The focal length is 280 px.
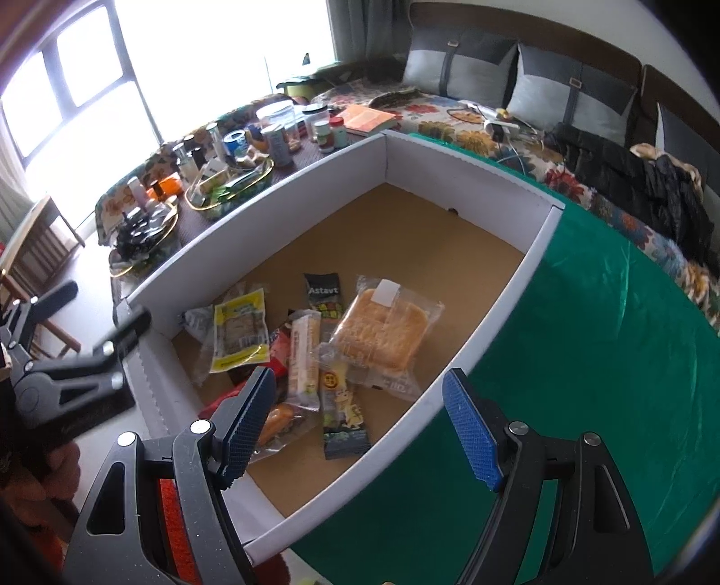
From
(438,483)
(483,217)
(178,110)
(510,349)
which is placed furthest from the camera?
(178,110)

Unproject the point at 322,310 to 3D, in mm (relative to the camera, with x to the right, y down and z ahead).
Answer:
(-39, 13, 315)

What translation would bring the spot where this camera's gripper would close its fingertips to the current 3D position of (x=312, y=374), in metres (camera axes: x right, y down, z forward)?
(-0.045, 0.037, 0.134)

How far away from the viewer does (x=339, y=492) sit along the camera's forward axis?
0.137 m

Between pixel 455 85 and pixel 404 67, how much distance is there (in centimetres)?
36.9

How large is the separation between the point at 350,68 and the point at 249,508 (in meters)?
1.711

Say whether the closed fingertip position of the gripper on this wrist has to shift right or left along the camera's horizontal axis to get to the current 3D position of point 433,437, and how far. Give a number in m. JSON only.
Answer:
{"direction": "right", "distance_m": 0.071}

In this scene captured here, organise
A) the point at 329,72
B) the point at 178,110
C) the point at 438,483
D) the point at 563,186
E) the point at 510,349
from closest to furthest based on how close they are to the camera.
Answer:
the point at 438,483 < the point at 510,349 < the point at 563,186 < the point at 329,72 < the point at 178,110

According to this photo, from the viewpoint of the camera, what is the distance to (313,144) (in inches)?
30.54

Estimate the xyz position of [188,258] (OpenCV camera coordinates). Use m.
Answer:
(-0.210, -0.051, 0.299)

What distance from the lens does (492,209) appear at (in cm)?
35.1

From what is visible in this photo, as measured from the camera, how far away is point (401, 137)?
38.5 cm

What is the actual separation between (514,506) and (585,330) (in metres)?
0.341

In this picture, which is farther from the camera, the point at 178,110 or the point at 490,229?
the point at 178,110

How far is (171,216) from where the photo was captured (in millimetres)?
566

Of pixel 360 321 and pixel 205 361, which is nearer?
pixel 360 321

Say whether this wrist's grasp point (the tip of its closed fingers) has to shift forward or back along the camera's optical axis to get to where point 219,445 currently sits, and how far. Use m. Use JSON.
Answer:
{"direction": "back", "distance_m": 0.061}

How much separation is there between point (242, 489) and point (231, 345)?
161 millimetres

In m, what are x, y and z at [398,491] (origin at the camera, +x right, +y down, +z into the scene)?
(0.037, 0.175, 0.209)

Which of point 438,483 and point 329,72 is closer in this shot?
point 438,483

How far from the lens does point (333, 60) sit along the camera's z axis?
1148 mm

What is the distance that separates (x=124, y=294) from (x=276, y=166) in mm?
530

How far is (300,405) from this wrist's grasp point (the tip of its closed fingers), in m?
0.150

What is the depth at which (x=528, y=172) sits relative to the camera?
0.653 m

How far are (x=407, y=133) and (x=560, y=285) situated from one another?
826mm

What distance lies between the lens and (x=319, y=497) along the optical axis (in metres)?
0.135

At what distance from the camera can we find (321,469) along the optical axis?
22.8 cm
